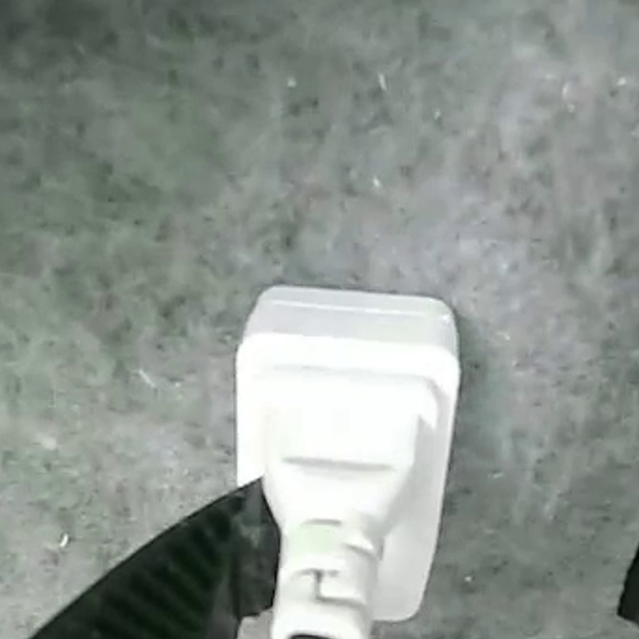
length estimate for the white plug near (346, 374) (inches) = 2
the white plug near (346, 374) z distance from camera (inches) = 4
